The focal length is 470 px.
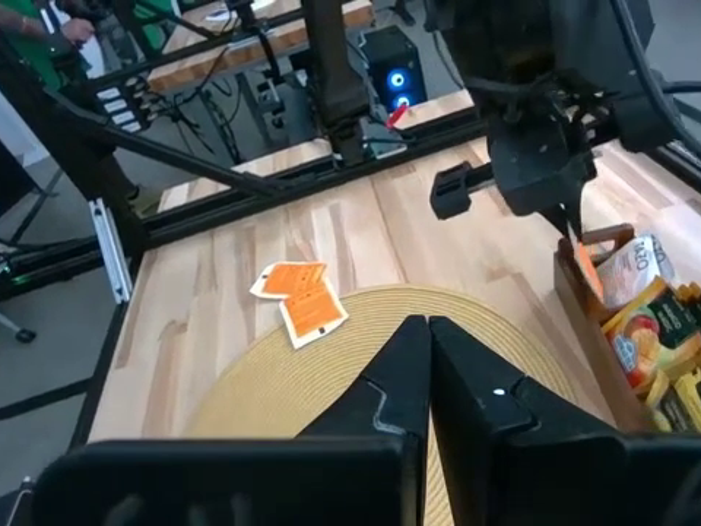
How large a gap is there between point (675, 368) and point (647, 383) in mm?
22

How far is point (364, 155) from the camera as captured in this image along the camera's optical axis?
2.453 feet

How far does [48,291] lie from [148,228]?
2.087 meters

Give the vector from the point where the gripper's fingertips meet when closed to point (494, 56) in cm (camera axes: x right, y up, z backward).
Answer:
(7.2, 14.8, -18.3)

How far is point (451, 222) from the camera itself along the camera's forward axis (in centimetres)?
60.3

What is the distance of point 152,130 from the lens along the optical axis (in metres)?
1.896

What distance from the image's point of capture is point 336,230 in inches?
26.35

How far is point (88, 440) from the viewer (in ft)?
1.709

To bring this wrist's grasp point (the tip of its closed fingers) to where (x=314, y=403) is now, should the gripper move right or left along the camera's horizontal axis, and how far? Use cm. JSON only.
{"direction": "left", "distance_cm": 5.3}

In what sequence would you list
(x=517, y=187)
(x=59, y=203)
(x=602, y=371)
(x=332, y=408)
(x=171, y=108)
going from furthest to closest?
(x=59, y=203) → (x=171, y=108) → (x=602, y=371) → (x=517, y=187) → (x=332, y=408)

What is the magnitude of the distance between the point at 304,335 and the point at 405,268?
0.468 ft

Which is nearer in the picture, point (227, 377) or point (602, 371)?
point (602, 371)

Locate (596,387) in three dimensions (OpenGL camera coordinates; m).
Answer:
(0.210, -0.107, -0.387)

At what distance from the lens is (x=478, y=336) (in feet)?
1.517

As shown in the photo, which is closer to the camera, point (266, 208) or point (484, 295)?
point (484, 295)

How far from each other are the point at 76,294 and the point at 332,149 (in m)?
2.116

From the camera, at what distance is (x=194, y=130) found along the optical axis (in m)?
1.828

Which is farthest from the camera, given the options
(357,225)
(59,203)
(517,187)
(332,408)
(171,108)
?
(59,203)

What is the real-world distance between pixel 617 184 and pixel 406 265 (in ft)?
0.925

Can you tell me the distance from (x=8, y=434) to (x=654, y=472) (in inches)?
89.26

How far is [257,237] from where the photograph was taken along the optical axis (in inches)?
28.08

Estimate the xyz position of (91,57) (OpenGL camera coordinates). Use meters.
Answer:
(-0.907, 0.722, -1.725)

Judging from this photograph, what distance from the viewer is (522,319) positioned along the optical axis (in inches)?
18.17

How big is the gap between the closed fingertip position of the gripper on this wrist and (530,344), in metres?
0.367

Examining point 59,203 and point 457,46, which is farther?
point 59,203

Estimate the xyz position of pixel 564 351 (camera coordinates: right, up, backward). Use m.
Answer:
(0.197, -0.081, -0.421)

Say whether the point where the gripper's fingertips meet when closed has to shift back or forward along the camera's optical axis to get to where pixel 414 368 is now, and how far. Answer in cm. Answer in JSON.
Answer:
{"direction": "back", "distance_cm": 3.1}
